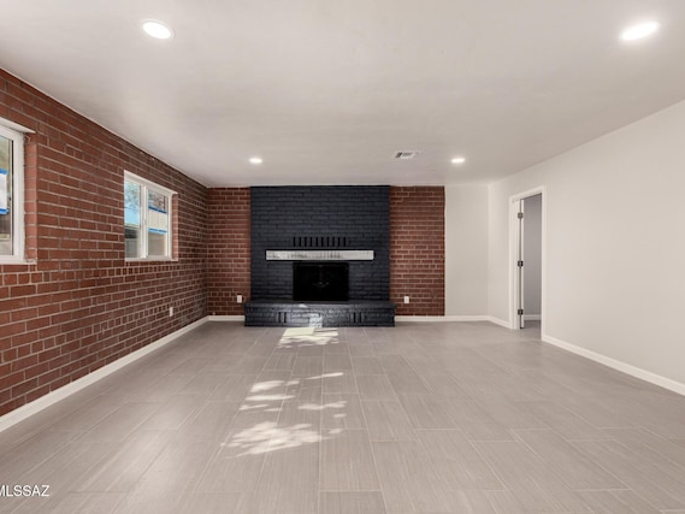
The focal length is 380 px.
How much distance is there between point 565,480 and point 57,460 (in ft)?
9.02

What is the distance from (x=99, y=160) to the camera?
359 centimetres

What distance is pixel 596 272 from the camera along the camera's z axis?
13.8 feet

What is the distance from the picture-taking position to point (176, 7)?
6.23 ft

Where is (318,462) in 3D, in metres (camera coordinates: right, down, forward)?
(-0.14, 1.14, 2.10)

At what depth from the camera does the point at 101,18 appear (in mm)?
1970

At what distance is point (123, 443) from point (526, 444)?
2.46 meters

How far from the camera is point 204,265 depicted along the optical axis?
6.64 metres

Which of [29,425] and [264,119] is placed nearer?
[29,425]

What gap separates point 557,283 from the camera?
4.91m

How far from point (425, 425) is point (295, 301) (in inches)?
169

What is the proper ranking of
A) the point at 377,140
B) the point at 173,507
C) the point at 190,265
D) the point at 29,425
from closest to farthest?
the point at 173,507 < the point at 29,425 < the point at 377,140 < the point at 190,265

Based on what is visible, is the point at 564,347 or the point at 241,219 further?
the point at 241,219

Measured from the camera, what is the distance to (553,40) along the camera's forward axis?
2250mm

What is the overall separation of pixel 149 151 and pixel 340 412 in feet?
12.4

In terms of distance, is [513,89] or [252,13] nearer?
[252,13]

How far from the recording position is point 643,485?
1.94 meters

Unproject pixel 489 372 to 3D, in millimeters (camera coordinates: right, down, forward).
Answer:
(1463, 1155, 3831)

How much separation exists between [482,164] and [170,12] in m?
4.45

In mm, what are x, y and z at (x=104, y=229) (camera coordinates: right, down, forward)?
(-2355, -274, 3662)

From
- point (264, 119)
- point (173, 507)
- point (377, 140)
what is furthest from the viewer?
point (377, 140)

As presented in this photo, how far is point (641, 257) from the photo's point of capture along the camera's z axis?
3.65 metres

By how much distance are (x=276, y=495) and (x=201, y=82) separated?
8.76ft
